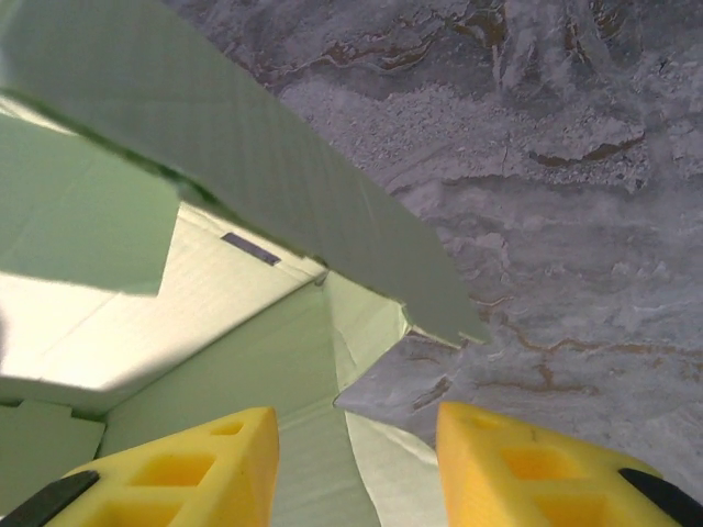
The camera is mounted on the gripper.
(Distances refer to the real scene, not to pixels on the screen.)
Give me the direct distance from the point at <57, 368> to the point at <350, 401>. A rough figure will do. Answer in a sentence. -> The point at <57, 368> and the point at <350, 401> are 13 centimetres apart.
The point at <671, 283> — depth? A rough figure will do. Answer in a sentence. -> From the viewpoint of this photo, the point at <671, 283> is 14 centimetres away.
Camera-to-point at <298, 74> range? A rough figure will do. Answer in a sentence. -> From the viewpoint of this photo, the point at <298, 74> is 29 centimetres away.
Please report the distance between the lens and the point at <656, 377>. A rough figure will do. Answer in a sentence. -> Looking through the camera, the point at <656, 377> is about 14 centimetres away.
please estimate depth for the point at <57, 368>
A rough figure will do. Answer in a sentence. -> The estimated depth of the point at <57, 368> from the camera is 17 centimetres.
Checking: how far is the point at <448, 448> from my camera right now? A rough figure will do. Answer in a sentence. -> The point at <448, 448> lies at roughly 8 centimetres from the camera.
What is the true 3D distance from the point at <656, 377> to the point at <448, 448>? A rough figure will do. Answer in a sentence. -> The direct distance between the point at <656, 377> and the point at <448, 448> works out to 10 centimetres.
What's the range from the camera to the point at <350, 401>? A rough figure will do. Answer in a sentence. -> From where the picture was taken, the point at <350, 401> is about 23 centimetres away.
